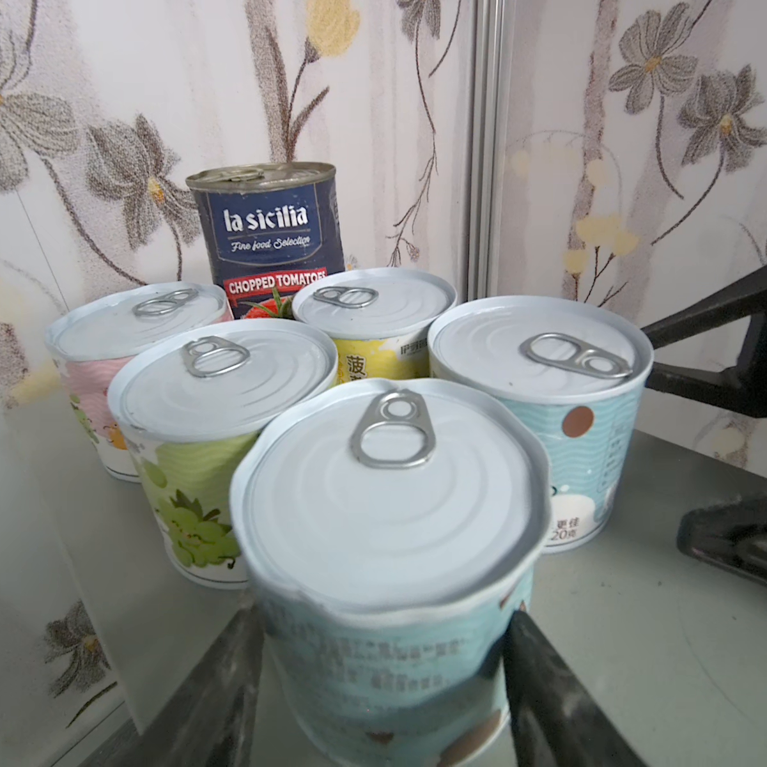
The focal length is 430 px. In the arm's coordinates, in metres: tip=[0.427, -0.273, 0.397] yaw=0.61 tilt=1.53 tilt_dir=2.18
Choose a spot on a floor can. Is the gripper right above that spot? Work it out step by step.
Floor can: at (200, 392)
Where the gripper would land: (379, 625)
Offset right in the picture ≈ -0.056 m
Offset up in the picture ≈ 0.061 m
Picture right, in the arm's axes = (cos(yaw), sin(yaw)) = (cos(0.61), sin(0.61)) = (0.820, 0.573)
Picture up, in the arm's axes = (-sin(yaw), cos(yaw)) = (-0.573, 0.820)
Move = offset right * picture right + offset up * picture up = -0.056 * (0.820, 0.573) + 0.061 * (-0.573, 0.820) = (-0.081, 0.018) m
Target = tip + move = (0.427, -0.273) + (-0.081, 0.018) = (0.346, -0.255) m
Length of the move = sqrt((-0.081)^2 + 0.018^2) = 0.083 m
Lined up (within 0.02 m)? 0.083 >= 0.02, so no
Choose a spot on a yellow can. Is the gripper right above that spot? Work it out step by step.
Yellow can: at (375, 310)
Where the gripper would land: (379, 625)
Offset right in the picture ≈ 0.001 m
Offset up in the picture ≈ 0.120 m
Picture right, in the arm's axes = (cos(yaw), sin(yaw)) = (cos(0.61), sin(0.61)) = (0.820, 0.573)
Picture up, in the arm's axes = (-sin(yaw), cos(yaw)) = (-0.573, 0.820)
Move = offset right * picture right + offset up * picture up = 0.001 * (0.820, 0.573) + 0.120 * (-0.573, 0.820) = (-0.068, 0.099) m
Target = tip + move = (0.427, -0.273) + (-0.068, 0.099) = (0.359, -0.174) m
Length of the move = sqrt((-0.068)^2 + 0.099^2) = 0.120 m
Lined up (within 0.02 m)? 0.120 >= 0.02, so no
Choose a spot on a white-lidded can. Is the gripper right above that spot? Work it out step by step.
White-lidded can: at (392, 515)
Where the gripper would land: (379, 625)
Offset right in the picture ≈ 0.004 m
Offset up in the picture ≈ 0.008 m
Picture right, in the arm's axes = (cos(yaw), sin(yaw)) = (cos(0.61), sin(0.61)) = (0.820, 0.573)
Picture up, in the arm's axes = (-sin(yaw), cos(yaw)) = (-0.573, 0.820)
Move = offset right * picture right + offset up * picture up = 0.004 * (0.820, 0.573) + 0.008 * (-0.573, 0.820) = (-0.001, 0.009) m
Target = tip + move = (0.427, -0.273) + (-0.001, 0.009) = (0.426, -0.264) m
Length of the move = sqrt((-0.001)^2 + 0.009^2) = 0.009 m
Lined up (within 0.02 m)? 0.009 < 0.02, so yes
